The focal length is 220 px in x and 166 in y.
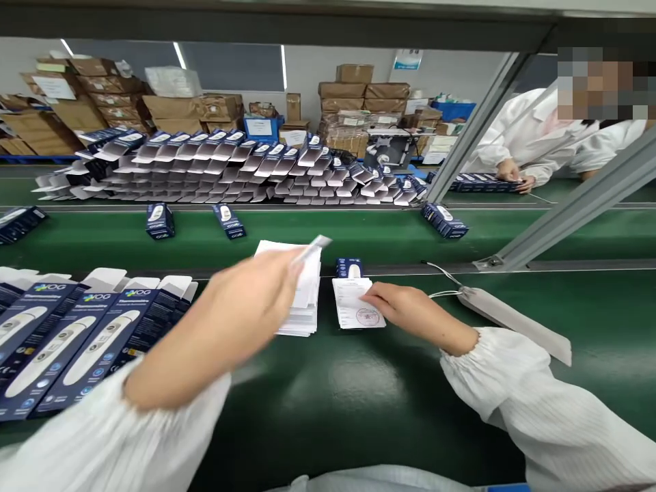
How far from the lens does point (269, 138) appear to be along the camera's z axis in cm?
287.2

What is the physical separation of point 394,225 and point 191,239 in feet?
1.901

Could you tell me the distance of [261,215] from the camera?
65.2cm

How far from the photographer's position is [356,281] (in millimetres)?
386

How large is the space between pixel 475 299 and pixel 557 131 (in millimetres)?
1114

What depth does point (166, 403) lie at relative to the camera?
0.116 meters

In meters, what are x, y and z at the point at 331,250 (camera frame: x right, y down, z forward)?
(0.008, 0.015, 0.545)

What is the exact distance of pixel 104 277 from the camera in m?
0.332

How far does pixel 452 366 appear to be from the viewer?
0.248 m

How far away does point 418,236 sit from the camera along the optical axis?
628mm

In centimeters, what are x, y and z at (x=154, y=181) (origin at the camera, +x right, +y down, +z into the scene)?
(-58.3, -28.9, 69.7)

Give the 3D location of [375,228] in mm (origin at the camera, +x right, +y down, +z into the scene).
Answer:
(139, -66, 644)

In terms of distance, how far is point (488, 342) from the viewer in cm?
23.3

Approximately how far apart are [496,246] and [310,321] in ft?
1.928

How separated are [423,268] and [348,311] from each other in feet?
0.817

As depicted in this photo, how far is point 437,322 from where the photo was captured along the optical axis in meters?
0.248
